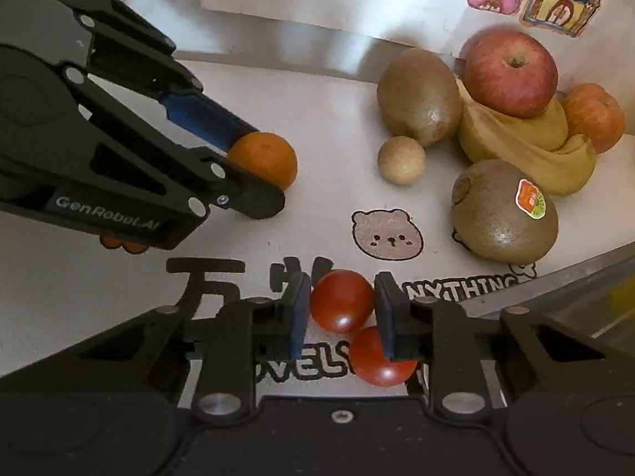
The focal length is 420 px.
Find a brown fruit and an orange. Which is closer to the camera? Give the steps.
Brown fruit: pixel (419, 100), depth ≈ 23.6 cm
Orange: pixel (268, 155), depth ≈ 18.6 cm
Compare the depths: 18.6 < 23.6
Answer: orange
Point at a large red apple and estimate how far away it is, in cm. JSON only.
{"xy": [509, 75], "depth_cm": 27.1}
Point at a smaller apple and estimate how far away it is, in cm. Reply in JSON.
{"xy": [595, 115], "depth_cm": 31.5}
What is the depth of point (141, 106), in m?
0.218
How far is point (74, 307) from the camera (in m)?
0.134
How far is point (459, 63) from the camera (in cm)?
31.5
